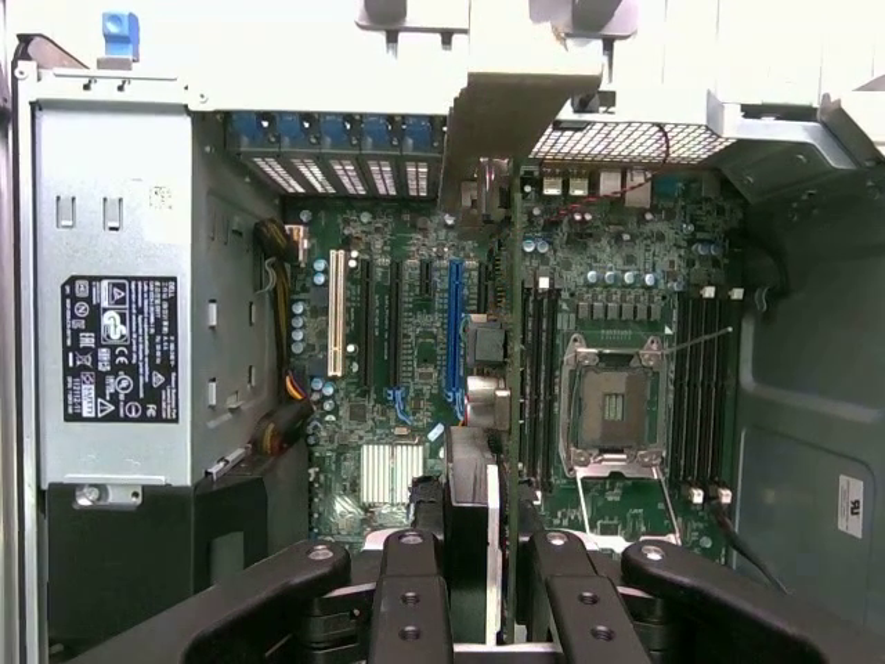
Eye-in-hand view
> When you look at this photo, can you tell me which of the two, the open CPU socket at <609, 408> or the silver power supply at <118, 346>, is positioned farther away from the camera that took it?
the open CPU socket
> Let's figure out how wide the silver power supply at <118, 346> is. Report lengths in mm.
128 mm
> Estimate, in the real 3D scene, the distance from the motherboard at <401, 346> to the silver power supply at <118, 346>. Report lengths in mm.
186 mm
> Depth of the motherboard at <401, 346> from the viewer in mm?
384 mm
